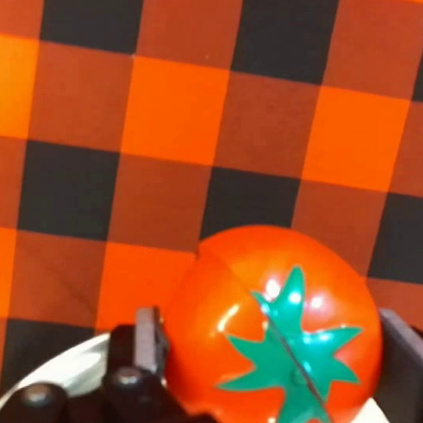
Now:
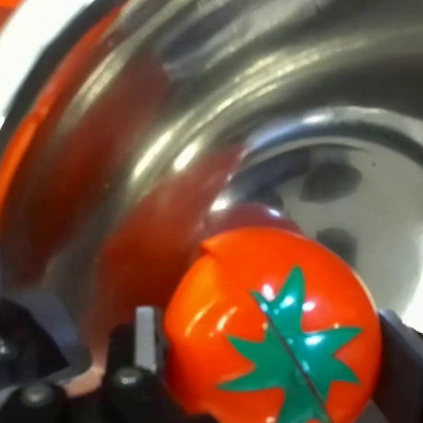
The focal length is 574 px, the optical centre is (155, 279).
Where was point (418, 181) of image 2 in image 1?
hidden
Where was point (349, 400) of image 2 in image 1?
moved
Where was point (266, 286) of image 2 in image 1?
moved
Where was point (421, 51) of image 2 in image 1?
hidden
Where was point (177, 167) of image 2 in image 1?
hidden
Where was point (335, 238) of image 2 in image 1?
out of view
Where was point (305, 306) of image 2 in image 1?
moved
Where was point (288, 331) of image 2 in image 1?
moved
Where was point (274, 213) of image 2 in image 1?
out of view
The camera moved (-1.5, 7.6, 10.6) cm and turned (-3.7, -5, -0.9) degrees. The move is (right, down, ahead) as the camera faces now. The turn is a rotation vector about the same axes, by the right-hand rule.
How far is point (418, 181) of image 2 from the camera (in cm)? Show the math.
Same point in image 1: hidden, so can't triangulate
Depth ≈ 17.5 cm
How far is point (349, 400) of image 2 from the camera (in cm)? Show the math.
Same point in image 1: it moved, so can't triangulate
Depth ≈ 14.0 cm
